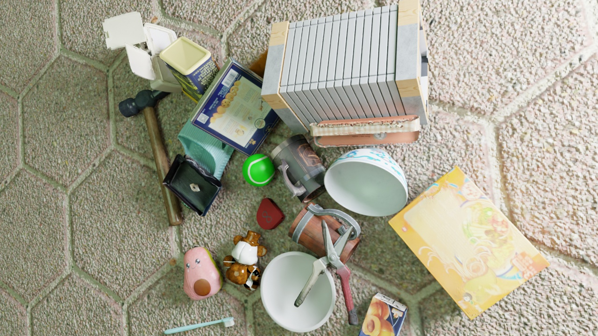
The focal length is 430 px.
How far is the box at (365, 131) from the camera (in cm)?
71.8
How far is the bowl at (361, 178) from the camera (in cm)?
74.9
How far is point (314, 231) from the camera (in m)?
0.73
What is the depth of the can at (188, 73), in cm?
86.8
